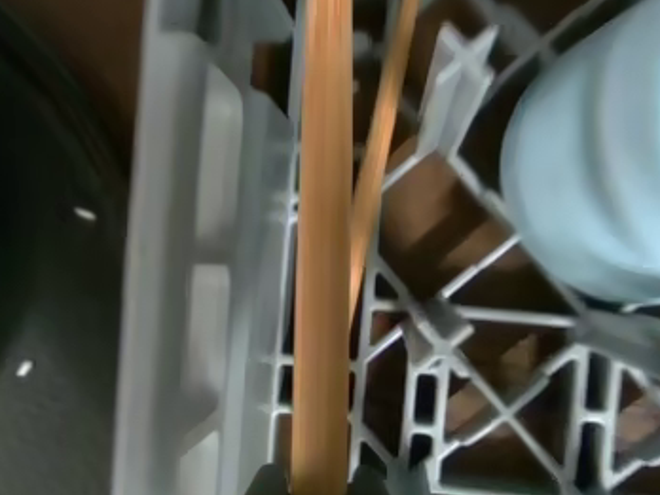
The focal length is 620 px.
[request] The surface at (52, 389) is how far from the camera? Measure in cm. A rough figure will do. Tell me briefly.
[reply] Relative to the camera, the surface at (52, 389) sits at a depth of 22 cm.
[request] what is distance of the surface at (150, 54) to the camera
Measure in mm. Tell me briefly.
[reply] The surface at (150, 54) appears at a camera distance of 114 mm.
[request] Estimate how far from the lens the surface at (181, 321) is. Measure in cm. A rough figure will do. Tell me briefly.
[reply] The camera is separated from the surface at (181, 321) by 12 cm.
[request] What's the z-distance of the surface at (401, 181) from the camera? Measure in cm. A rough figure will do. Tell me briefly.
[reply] The surface at (401, 181) sits 20 cm from the camera.
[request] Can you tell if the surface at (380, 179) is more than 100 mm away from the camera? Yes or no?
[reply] Yes
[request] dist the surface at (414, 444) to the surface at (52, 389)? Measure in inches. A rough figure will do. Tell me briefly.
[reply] The surface at (414, 444) and the surface at (52, 389) are 5 in apart.
